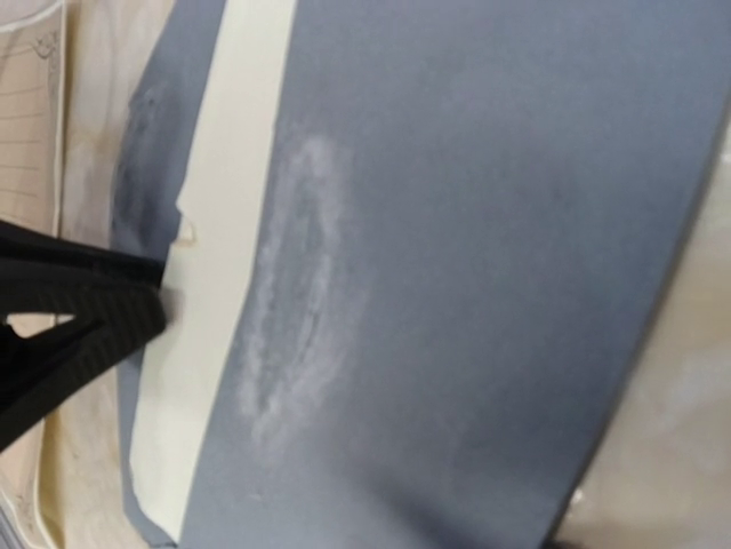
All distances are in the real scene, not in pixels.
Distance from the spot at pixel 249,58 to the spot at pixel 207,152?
roughly 2.7 centimetres
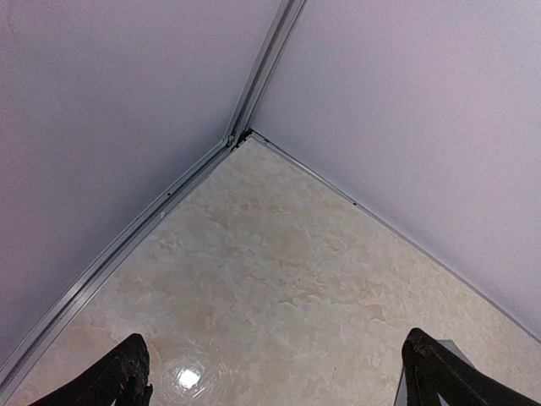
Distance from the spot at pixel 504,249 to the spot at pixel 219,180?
roughly 59.0 centimetres
